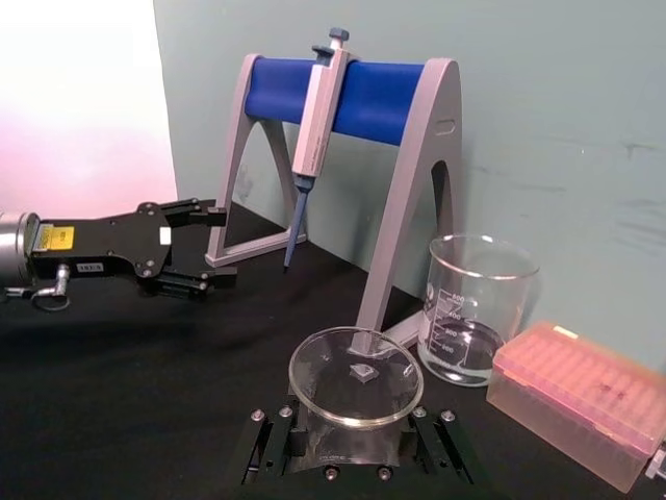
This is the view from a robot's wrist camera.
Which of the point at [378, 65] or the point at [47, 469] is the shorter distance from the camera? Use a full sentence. Between the point at [378, 65] and the point at [47, 469], the one closer to the camera is the point at [47, 469].
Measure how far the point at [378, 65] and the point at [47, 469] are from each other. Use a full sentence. The vector from the point at [378, 65] to the point at [47, 469] has a length of 40.8 cm.
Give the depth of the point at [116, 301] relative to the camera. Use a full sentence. The range from the camera to the point at [116, 301] is 47.6 cm.
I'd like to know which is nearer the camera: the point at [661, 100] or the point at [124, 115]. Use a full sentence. Depth-wise, of the point at [661, 100] and the point at [124, 115], the nearer is the point at [661, 100].
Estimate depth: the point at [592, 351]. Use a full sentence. The distance between the camera and the point at [592, 351] comes out to 34.4 cm.
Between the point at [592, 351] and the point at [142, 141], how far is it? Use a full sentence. The Euclidean distance from the point at [142, 141] to the point at [592, 351] measures 99.2 cm.
